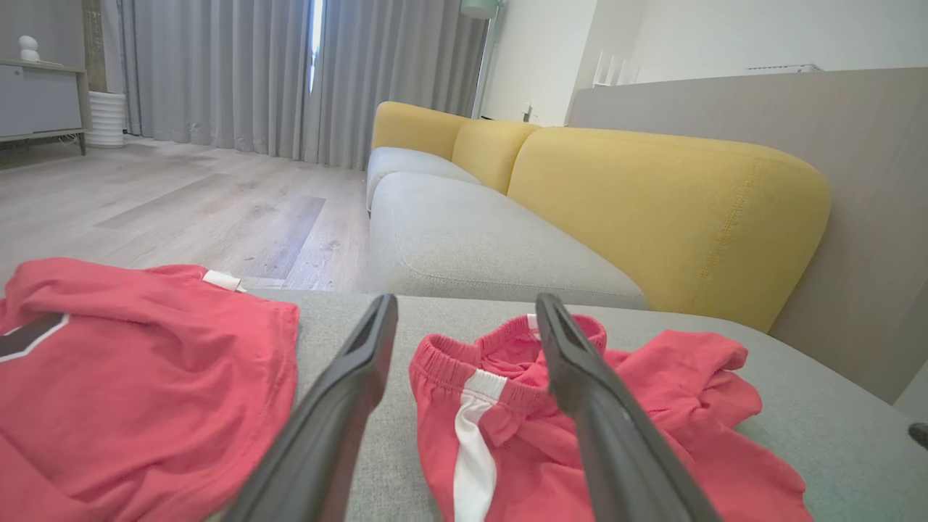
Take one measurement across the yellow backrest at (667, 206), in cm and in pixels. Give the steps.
True size ≈ 40.2 cm
Opposite edges: (649, 300), (681, 137)
Size in pixels = sqrt((681 - 649)^2 + (300 - 137)^2) = 166 px
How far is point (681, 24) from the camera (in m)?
1.52
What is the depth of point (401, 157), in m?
1.99
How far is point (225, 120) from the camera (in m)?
3.05
